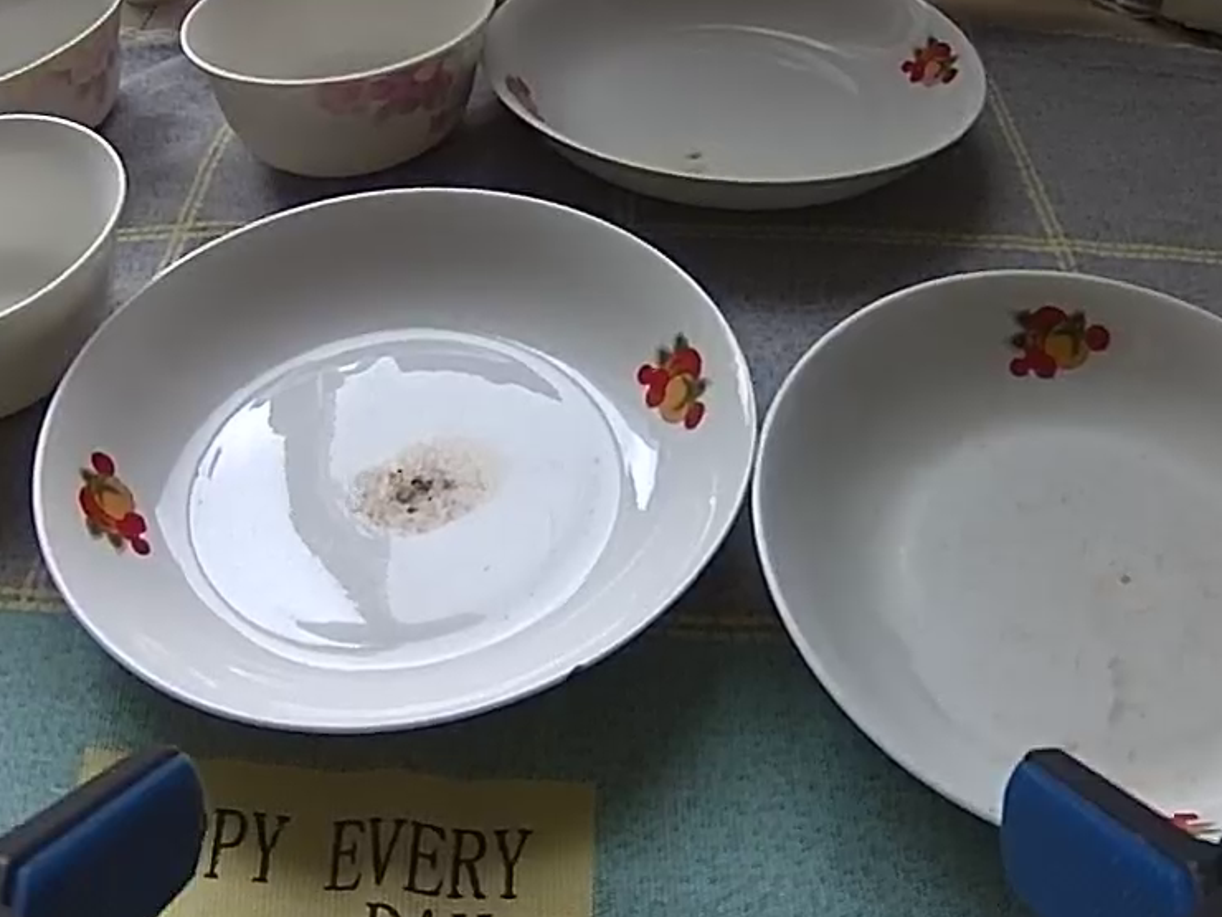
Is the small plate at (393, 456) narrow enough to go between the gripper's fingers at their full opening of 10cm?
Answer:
No
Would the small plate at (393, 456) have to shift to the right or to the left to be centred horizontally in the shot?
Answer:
Right
